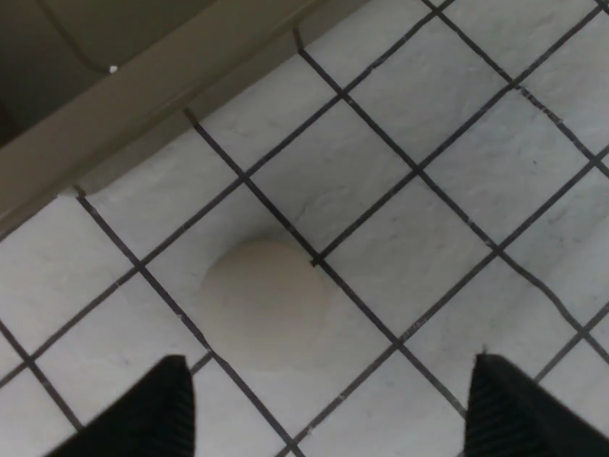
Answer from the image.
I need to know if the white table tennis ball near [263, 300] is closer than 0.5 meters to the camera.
Yep.
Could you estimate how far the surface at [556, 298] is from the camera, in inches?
About 8.6 inches.
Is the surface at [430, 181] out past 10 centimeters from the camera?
Yep.
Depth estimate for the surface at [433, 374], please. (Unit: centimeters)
About 21.5 centimeters.
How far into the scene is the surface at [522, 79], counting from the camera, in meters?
About 0.242 meters.
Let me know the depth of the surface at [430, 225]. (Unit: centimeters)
About 22.8 centimeters.
